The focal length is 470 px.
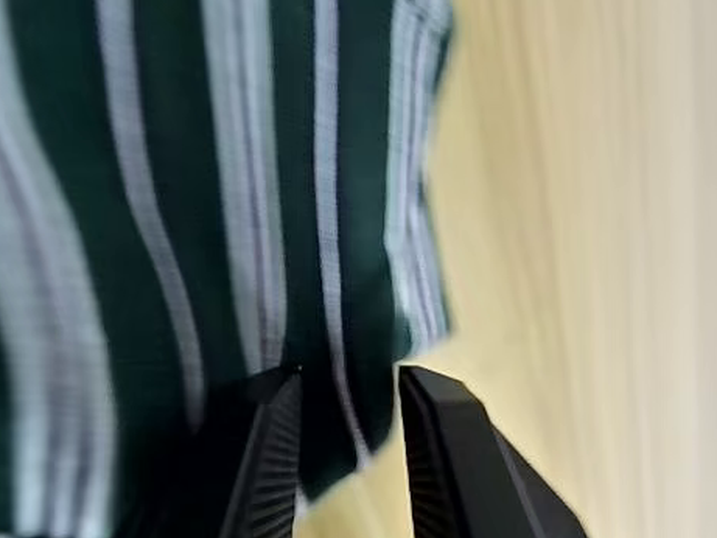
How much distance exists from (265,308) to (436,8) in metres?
0.096

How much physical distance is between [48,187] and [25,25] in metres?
0.023

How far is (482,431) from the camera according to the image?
0.069 meters

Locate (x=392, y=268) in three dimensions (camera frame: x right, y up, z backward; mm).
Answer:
(9, 0, -120)

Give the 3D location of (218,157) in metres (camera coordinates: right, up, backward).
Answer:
(-0.026, 0.020, -0.090)

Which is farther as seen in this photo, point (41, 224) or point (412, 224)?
point (412, 224)

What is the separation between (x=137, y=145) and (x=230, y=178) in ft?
0.054

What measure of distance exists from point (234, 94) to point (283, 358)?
0.052 m

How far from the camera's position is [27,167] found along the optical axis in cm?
7.3

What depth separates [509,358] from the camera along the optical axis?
175 mm

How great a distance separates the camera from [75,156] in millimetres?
75

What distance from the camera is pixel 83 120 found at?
0.252 feet

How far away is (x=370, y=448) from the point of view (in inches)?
4.44

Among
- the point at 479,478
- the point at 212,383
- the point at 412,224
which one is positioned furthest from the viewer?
the point at 412,224

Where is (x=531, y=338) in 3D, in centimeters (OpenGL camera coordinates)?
(6.9, -2.8, -18.7)

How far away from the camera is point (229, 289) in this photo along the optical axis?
0.296ft

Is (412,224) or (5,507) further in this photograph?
(412,224)

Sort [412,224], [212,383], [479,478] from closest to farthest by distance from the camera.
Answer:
[479,478]
[212,383]
[412,224]

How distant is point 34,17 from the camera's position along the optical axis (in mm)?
74

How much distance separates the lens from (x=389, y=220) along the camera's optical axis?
0.123 m

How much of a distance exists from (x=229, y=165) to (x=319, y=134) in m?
0.026

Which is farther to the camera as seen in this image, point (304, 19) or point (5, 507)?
point (304, 19)

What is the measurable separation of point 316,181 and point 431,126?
0.046 meters
